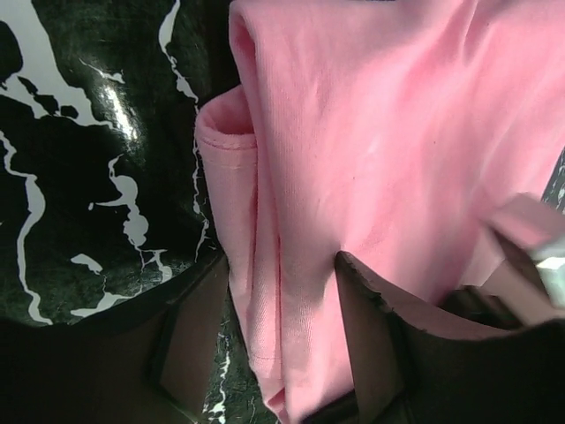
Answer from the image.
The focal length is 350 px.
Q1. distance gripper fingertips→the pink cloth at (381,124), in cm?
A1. Approx. 7.0 centimeters.

